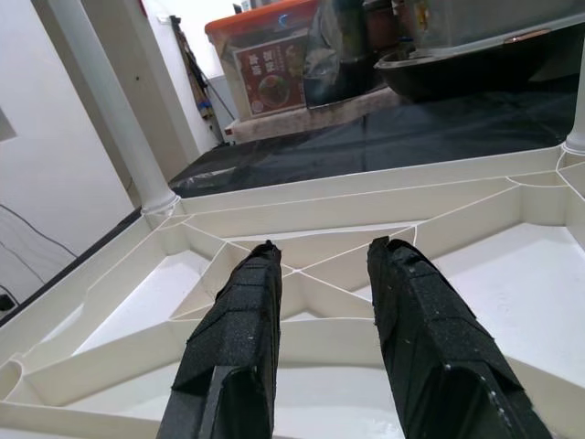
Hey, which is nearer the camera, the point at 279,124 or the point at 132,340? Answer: The point at 132,340 is the nearer one.
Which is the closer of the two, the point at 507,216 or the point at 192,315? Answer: Pretty sure it's the point at 192,315.
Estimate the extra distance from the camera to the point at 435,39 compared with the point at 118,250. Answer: About 13.3 inches.
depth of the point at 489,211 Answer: 12.1 inches, roughly.
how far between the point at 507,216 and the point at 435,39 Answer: Somewhere around 23.7 inches.
